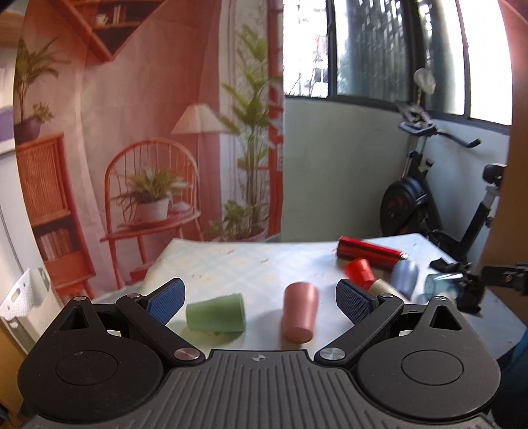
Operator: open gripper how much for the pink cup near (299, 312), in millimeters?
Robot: I'd put it at 63 millimeters.
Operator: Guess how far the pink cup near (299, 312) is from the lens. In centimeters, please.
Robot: Around 41 centimeters.
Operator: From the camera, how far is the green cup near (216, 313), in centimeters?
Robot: Somewhere near 40 centimeters.
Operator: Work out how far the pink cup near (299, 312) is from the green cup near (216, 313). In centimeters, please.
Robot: Looks like 14 centimeters.
